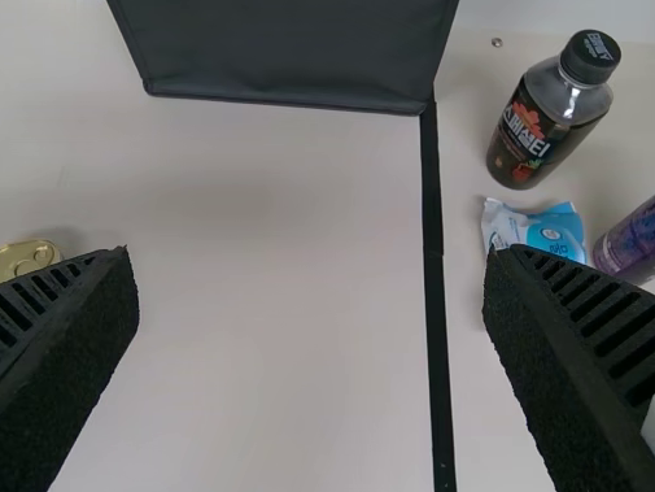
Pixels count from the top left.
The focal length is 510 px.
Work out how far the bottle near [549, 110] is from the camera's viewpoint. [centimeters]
40 centimeters
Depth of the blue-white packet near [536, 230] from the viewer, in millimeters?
423 millimeters
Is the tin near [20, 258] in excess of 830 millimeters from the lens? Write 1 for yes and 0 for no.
0
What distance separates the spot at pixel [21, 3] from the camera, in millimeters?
576 millimeters
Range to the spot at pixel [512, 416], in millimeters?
418 millimeters
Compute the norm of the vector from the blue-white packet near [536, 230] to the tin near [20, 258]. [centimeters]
42 centimeters
